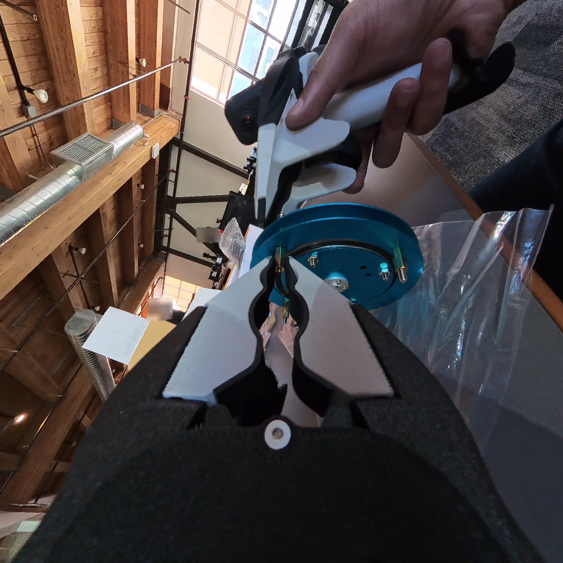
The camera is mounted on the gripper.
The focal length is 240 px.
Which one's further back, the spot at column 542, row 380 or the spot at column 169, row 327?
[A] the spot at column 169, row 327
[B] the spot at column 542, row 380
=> A
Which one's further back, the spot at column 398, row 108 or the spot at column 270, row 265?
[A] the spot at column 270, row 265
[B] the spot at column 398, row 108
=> B
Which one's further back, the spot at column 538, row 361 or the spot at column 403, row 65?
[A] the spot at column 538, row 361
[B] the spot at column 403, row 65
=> B
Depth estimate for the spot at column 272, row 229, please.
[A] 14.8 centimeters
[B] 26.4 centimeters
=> A
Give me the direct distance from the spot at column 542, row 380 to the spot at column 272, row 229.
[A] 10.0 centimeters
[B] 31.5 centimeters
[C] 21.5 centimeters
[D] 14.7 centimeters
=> D
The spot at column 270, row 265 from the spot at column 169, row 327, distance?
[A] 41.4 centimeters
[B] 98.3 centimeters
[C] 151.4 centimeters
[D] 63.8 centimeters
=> C
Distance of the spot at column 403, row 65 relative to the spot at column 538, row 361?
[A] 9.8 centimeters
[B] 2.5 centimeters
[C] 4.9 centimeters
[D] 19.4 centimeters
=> D
